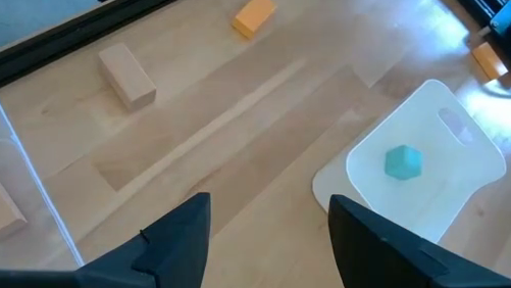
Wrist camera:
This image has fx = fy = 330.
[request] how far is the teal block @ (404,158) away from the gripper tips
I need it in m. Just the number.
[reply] 0.350
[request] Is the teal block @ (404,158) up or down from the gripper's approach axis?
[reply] down
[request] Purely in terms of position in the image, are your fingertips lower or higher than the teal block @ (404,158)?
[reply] lower
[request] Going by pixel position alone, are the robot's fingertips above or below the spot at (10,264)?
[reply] above
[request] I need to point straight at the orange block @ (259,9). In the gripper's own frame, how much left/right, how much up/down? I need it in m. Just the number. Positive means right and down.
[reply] [0.014, -0.083]
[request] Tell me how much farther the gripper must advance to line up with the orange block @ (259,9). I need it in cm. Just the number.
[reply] 38.4
